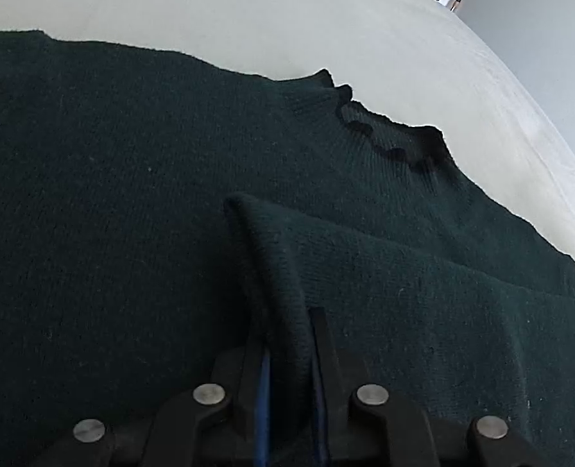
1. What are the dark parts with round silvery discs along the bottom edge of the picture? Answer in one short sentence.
They look like the fingers of the gripper.
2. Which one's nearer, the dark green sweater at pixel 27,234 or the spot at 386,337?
The dark green sweater at pixel 27,234
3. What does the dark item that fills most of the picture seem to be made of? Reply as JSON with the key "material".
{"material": "knitted fabric"}
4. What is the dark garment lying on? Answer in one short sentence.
It is lying on a pale, whitish surface.
